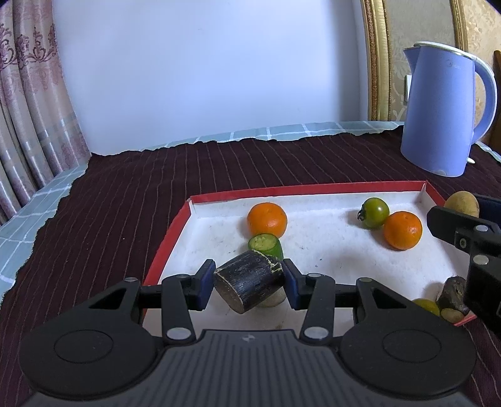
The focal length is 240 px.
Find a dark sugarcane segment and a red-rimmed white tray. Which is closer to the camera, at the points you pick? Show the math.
Dark sugarcane segment: pixel (246, 280), depth ≈ 12.7 cm
Red-rimmed white tray: pixel (324, 239), depth ≈ 24.4 cm
Compare the depths: 12.7 < 24.4
Closer to the camera: dark sugarcane segment
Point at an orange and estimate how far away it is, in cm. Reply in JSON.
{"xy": [402, 229], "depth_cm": 19.8}
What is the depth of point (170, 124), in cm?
84.1
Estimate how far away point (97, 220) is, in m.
0.340
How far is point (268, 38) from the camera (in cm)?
61.2
